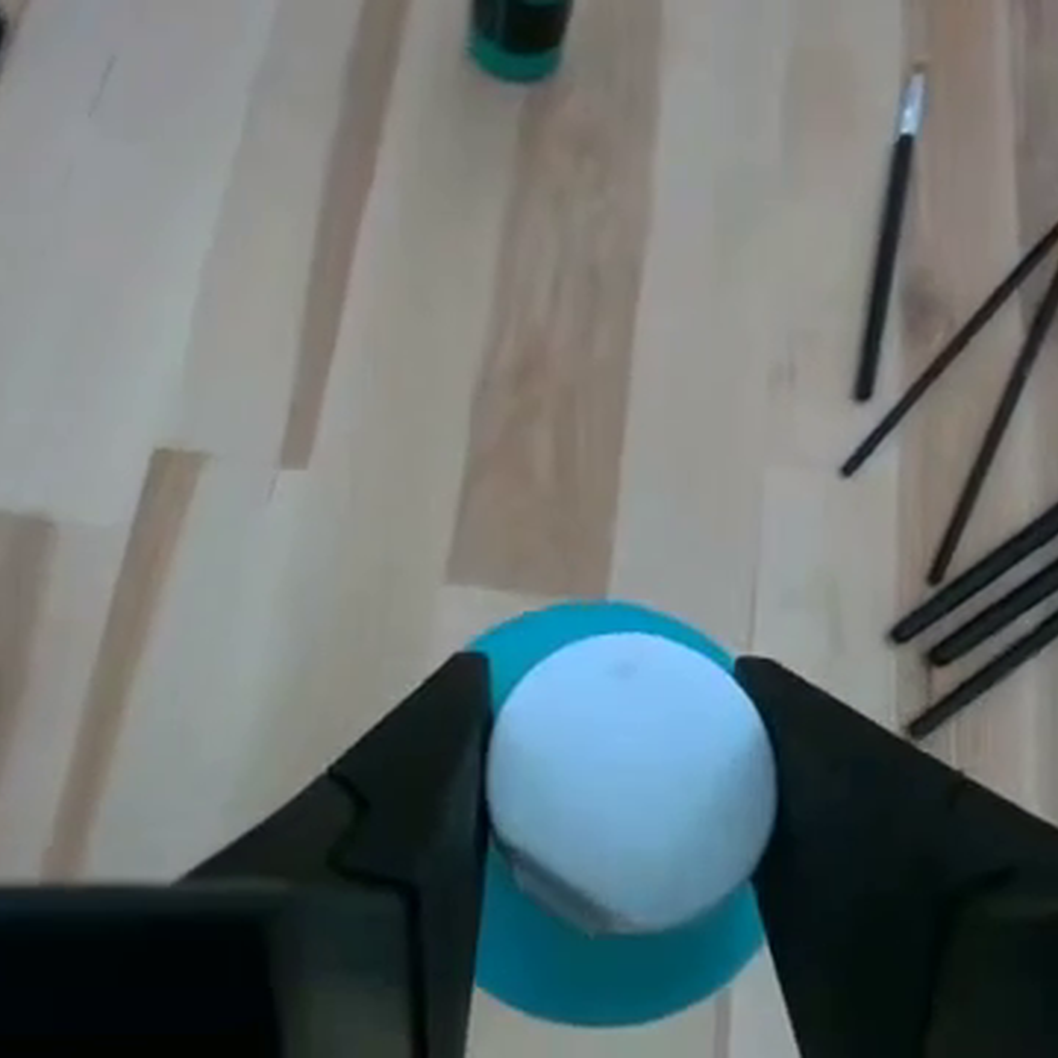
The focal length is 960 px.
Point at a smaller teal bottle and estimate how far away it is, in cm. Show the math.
Pixel: (512, 63)
Opposite edges: (471, 41), (562, 41)
Apparent span = 562 - 471 = 91 px
Physical span ≈ 3.0 cm
Depth = focal length * physical span / apparent span = 960 * 3.0 / 91 = 31.6 cm
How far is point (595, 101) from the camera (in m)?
0.328
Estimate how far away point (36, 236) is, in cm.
28.8
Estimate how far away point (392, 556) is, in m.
0.272
